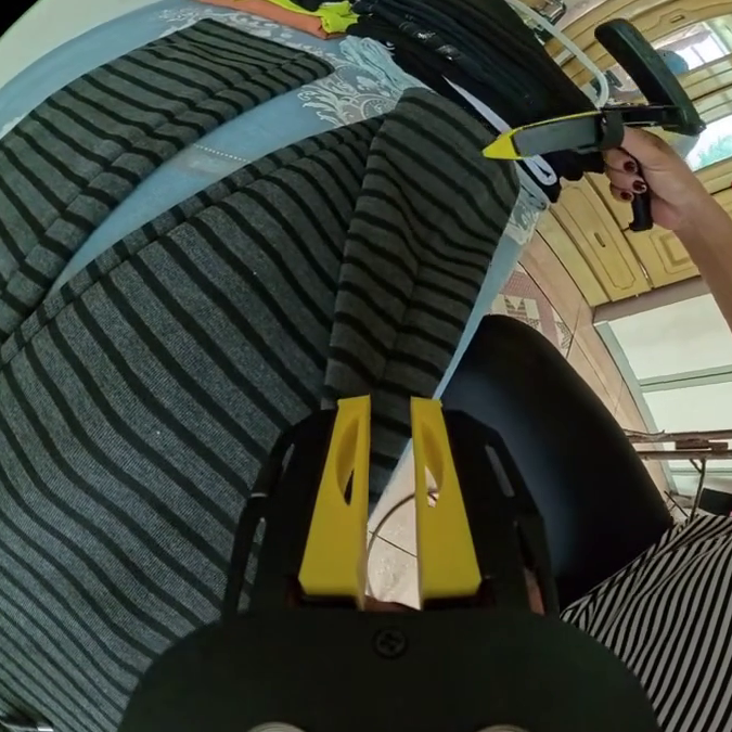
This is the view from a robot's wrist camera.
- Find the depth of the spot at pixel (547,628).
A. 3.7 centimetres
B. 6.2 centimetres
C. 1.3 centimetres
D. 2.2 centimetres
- A. 3.7 centimetres
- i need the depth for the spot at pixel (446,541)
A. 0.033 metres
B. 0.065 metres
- B. 0.065 metres
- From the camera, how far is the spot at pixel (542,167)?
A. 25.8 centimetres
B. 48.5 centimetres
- B. 48.5 centimetres
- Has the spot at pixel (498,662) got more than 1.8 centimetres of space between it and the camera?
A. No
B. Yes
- B. Yes
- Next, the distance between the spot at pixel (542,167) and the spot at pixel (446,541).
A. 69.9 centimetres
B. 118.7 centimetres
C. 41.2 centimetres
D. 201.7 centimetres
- A. 69.9 centimetres
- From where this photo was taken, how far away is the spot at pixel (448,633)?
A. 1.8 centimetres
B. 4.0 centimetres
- B. 4.0 centimetres
